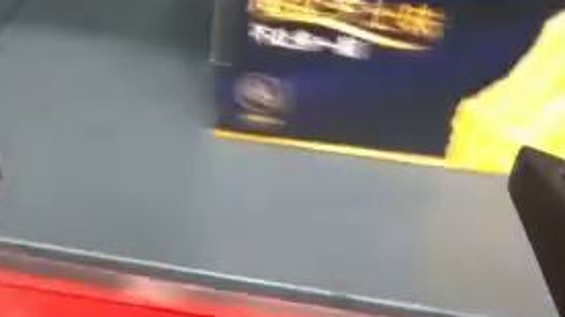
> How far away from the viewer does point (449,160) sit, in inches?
10.5 in.
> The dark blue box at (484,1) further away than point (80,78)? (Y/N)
N.
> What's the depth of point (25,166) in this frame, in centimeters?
23.9 cm.
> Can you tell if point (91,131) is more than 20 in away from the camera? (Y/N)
N.
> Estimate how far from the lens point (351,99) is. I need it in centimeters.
25.0 cm.
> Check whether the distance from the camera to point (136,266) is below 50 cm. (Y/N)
Y.
